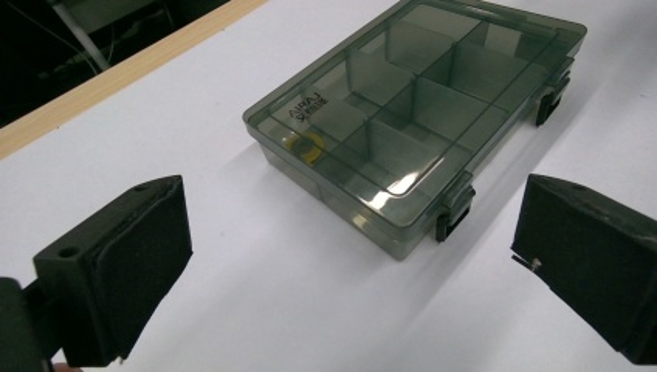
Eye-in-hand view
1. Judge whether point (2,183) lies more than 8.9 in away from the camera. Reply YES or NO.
YES
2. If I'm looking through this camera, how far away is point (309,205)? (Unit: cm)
22.7 cm
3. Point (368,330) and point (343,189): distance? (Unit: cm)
7.5 cm
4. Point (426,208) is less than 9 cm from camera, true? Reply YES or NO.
NO
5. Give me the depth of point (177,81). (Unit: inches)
13.4 in
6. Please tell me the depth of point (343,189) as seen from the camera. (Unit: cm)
17.6 cm
